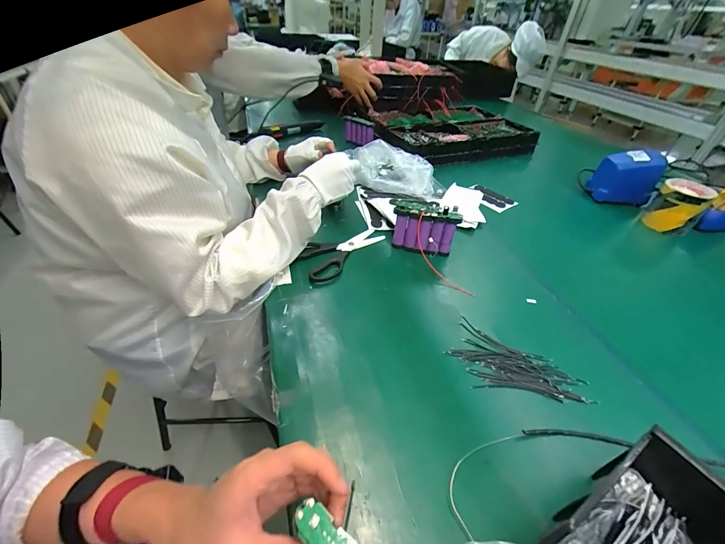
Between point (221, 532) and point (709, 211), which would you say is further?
point (709, 211)

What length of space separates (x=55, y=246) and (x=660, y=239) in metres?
1.168

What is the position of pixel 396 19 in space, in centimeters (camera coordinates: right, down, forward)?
(22.0, -164.2, 206.2)

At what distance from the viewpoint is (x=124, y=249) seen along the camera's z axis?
0.445 meters

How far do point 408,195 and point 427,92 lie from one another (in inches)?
23.36

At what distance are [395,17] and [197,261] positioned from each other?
92.34 inches

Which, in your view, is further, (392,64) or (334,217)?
(392,64)

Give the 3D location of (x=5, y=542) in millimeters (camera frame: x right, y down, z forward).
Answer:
(-314, 239, 279)

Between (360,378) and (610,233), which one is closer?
(360,378)

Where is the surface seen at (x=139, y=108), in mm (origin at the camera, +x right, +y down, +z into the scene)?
(-288, -210, 408)

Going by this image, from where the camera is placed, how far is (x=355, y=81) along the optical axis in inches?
40.71

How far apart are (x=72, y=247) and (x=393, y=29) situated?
95.20 inches

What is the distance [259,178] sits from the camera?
783 mm

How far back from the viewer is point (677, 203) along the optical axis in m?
0.663

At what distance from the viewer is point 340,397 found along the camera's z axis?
1.258ft

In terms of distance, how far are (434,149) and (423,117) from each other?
0.292 m

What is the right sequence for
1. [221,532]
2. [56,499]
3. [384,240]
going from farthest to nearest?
[384,240]
[56,499]
[221,532]

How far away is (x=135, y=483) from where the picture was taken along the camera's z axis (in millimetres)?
296

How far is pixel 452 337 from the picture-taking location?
0.452m

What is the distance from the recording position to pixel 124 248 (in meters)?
0.444

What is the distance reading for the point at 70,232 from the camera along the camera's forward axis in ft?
1.515

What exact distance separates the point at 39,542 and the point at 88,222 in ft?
1.162

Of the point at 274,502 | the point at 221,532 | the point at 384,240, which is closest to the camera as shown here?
the point at 221,532
